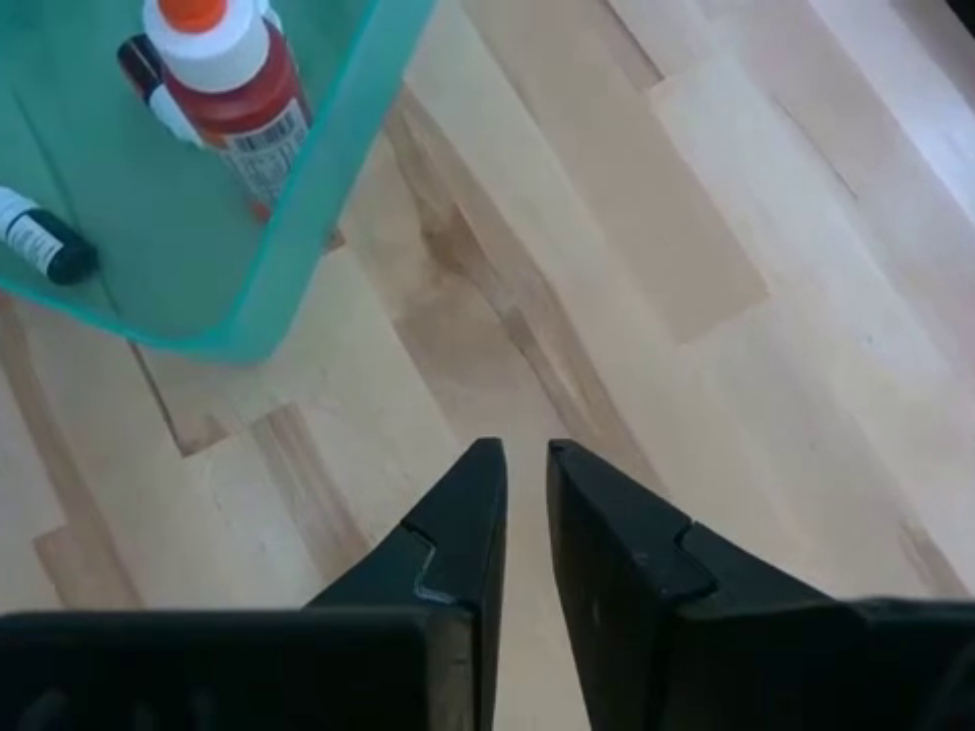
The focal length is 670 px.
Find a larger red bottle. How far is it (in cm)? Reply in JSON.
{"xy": [222, 47], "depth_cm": 15.8}
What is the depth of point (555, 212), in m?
0.256
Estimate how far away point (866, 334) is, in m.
0.249
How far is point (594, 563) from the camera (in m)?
0.086
